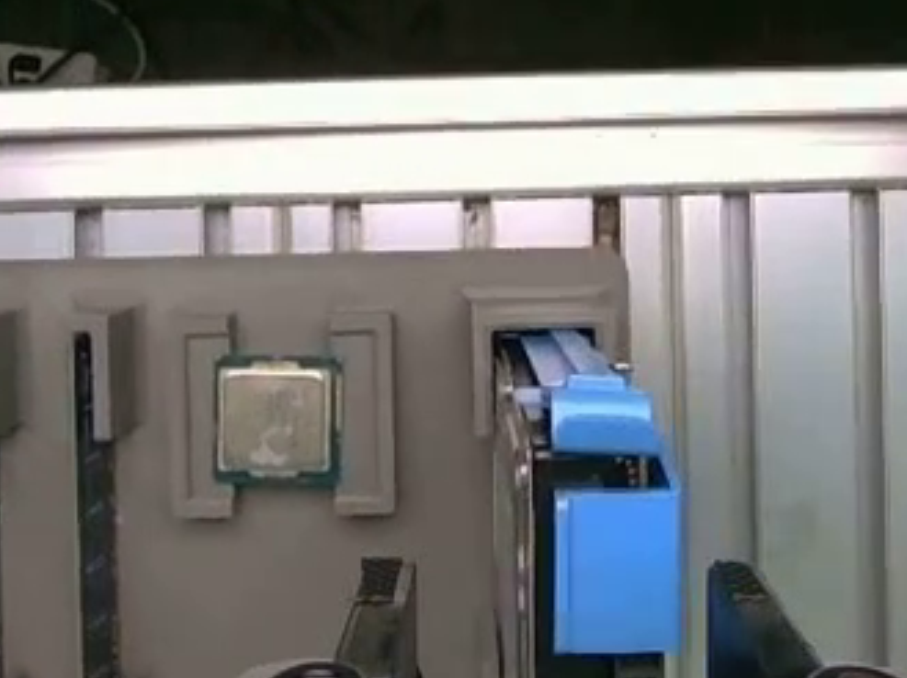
What width must the gripper clear to close on the processor chip in centimetres? Reply in plain English. -> Around 3.4 centimeters, I'd say.
If I'm looking through this camera, how far away is the processor chip in centimetres? Reply in plain English. -> Around 31.4 centimeters.
